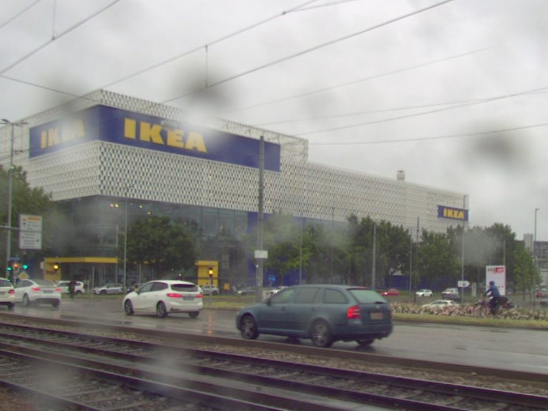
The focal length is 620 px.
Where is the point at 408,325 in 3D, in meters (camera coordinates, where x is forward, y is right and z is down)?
(13.07, 2.90, 2.52)

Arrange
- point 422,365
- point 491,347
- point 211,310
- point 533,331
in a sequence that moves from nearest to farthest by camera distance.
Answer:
point 422,365, point 491,347, point 533,331, point 211,310

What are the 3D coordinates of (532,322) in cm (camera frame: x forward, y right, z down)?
(2889, 1251, 549)

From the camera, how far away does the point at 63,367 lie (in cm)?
1272

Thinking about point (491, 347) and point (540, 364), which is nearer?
point (540, 364)

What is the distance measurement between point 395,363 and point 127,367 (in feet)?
17.6

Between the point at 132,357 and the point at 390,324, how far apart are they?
627 cm

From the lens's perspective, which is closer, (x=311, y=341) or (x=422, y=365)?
(x=422, y=365)

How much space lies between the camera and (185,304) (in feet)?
83.1

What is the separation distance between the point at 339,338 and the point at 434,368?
3179mm

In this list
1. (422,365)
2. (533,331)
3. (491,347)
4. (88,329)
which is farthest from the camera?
(533,331)

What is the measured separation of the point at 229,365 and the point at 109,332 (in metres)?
7.82

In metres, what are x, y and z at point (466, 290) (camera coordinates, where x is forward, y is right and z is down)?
(72.33, 23.04, 9.84)

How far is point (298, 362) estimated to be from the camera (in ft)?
42.0

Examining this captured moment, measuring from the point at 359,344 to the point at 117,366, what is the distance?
16.6 feet

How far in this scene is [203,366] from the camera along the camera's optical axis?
43.2ft

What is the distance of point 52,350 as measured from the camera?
1516 cm

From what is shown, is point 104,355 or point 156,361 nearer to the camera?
point 156,361

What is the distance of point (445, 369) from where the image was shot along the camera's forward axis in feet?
34.5

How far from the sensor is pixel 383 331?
500 inches

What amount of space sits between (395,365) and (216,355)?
494cm

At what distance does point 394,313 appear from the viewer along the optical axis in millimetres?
12832

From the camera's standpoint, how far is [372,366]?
11616 mm
